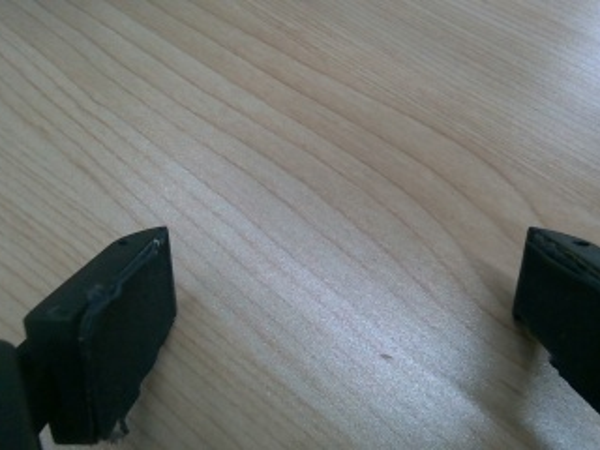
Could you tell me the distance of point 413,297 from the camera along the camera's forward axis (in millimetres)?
103

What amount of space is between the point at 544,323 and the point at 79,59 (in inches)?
6.45

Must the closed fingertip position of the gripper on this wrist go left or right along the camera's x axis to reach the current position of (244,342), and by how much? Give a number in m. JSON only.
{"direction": "left", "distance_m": 0.025}

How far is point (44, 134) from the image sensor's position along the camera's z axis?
0.429ft

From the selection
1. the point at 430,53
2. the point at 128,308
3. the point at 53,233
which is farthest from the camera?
the point at 430,53

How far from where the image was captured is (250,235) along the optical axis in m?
0.112

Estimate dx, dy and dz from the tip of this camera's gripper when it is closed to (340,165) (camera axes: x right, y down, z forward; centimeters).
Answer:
(0.1, -2.4, 1.0)

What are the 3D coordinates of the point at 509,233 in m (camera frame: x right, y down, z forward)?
(0.057, 0.002, 0.110)

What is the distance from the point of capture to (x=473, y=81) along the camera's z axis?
13.7 cm

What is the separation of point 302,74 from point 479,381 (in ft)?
0.354

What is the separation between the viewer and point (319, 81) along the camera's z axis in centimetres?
13.9

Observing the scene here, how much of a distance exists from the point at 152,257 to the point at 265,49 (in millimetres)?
99

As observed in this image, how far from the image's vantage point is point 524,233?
11.0cm

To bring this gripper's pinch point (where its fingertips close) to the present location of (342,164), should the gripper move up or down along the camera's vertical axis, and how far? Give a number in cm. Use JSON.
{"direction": "up", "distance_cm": 2.5}

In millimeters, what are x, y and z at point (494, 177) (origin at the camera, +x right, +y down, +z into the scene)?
(57, -14, 119)

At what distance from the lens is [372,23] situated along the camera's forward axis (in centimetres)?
15.2

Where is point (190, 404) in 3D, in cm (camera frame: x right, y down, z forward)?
(-2.5, 4.1, 9.3)

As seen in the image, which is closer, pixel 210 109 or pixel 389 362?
pixel 389 362

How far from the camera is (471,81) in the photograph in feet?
0.449

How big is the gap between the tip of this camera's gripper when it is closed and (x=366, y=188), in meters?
0.020

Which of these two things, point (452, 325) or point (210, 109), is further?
point (210, 109)

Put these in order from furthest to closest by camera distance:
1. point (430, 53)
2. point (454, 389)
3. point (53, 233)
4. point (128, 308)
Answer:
point (430, 53) → point (53, 233) → point (454, 389) → point (128, 308)

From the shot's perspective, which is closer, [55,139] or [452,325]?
[452,325]

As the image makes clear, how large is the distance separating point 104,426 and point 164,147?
0.281 ft

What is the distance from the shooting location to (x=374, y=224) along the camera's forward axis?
113mm

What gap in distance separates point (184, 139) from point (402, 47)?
84 mm

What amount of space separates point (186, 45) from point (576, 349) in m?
0.147
